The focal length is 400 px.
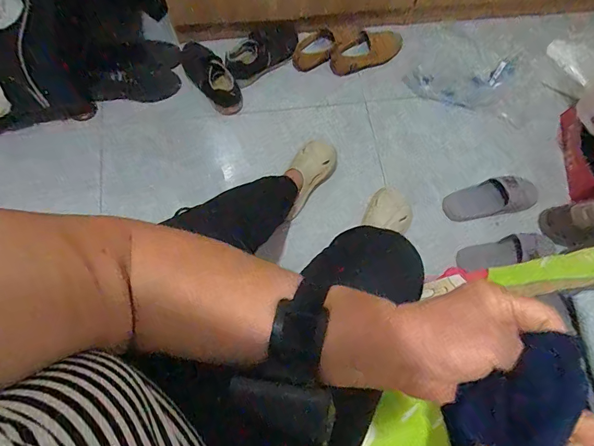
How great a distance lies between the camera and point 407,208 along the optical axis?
0.937 meters

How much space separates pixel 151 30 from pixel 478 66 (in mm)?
967

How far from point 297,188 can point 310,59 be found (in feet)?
1.644

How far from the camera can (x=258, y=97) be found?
4.059ft

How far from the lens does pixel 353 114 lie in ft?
4.079

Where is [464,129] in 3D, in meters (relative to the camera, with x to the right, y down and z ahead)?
(0.532, -0.298, 1.257)

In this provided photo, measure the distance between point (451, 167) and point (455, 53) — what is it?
1.171 feet

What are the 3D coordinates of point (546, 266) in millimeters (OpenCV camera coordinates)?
(350, 60, 555)

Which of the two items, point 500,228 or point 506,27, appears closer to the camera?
point 500,228

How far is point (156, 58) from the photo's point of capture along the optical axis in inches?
43.00

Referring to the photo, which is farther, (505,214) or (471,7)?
(471,7)

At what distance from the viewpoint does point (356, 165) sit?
1.258m

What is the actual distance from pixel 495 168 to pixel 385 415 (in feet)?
3.450

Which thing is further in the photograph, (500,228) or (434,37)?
(434,37)

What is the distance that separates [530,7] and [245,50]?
35.69 inches

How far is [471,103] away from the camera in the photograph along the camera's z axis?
1225 millimetres

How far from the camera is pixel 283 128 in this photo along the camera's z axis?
1.251 m

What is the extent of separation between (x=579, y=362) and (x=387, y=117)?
979mm

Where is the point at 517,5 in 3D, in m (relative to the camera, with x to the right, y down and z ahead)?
(0.698, -0.690, 1.254)

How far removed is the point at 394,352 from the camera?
0.828 ft

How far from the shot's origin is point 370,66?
4.133 ft
